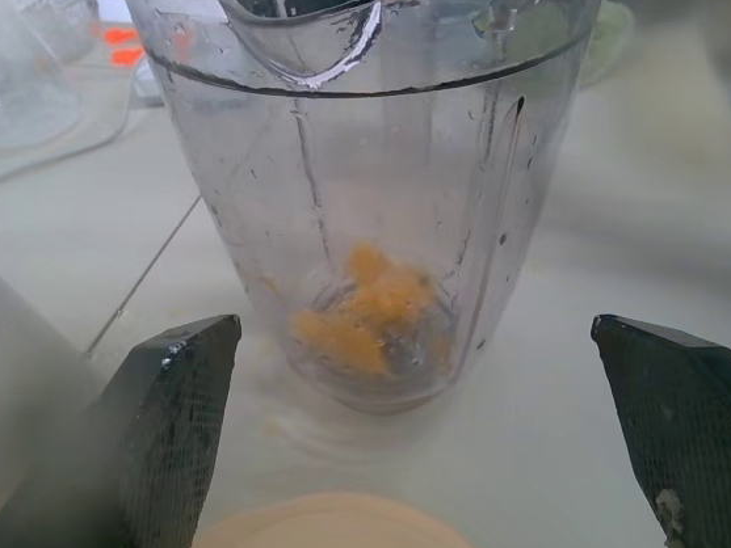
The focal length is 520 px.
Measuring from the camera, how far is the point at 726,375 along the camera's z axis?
0.07 meters

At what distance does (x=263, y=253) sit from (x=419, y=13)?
0.270 ft

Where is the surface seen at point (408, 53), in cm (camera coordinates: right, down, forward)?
(0.8, -3.9, 9.3)

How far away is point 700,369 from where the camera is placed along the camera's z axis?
6.8 centimetres

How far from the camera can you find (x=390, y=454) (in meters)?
0.21

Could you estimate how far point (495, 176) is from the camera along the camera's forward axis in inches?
4.93

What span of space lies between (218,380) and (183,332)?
0.01 metres

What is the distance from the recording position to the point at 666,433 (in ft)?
0.24

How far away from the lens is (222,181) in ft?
0.44

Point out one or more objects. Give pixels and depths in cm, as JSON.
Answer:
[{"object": "orange segments", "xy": [364, 313], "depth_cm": 16.3}]

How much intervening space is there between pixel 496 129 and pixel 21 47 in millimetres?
493

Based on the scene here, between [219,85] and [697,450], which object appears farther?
[219,85]

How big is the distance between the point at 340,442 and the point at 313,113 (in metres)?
0.15

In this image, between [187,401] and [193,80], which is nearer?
[187,401]

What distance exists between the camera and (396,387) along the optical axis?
196mm

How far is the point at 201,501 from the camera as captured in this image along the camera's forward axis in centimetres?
7.8

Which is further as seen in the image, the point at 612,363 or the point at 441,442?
the point at 441,442

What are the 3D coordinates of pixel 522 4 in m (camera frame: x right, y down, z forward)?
(0.028, -0.049, 0.094)
